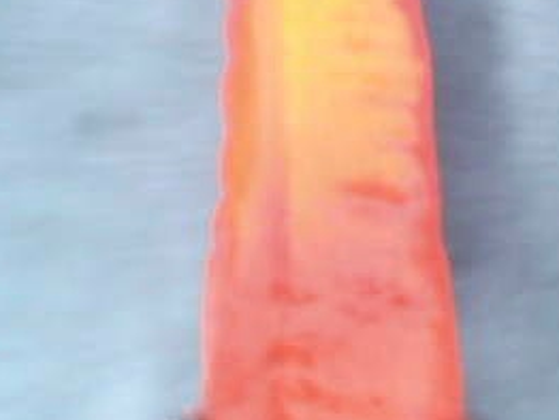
- pixel (472, 259) / pixel (237, 199) distance (inches): 2
- pixel (299, 141) depth from viewpoint (inches): 5
- pixel (252, 389) depth (from camera) (inches): 5
- foreground pick, pixel (237, 199) vs pixel (472, 259): pixel (237, 199)
- pixel (368, 169) or pixel (13, 303) nearer camera: pixel (368, 169)
- pixel (13, 303) distance from pixel (372, 201) (inches): 3
- depth to pixel (372, 201) (inches): 5
